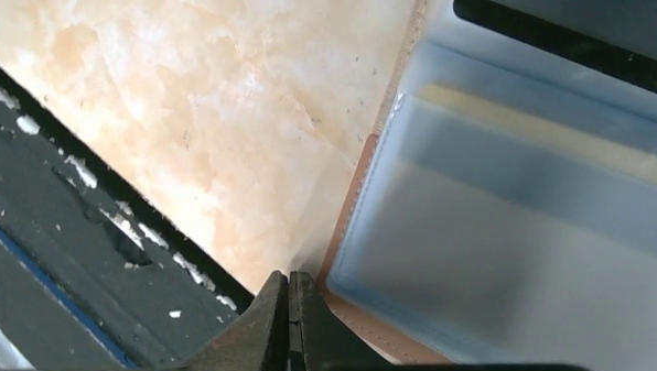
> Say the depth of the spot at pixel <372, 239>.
about 13.7 cm
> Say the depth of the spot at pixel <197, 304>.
about 17.1 cm
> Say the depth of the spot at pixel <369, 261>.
about 13.9 cm
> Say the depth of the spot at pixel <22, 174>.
about 19.2 cm
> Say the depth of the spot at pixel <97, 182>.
about 17.7 cm
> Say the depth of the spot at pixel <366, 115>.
about 12.9 cm
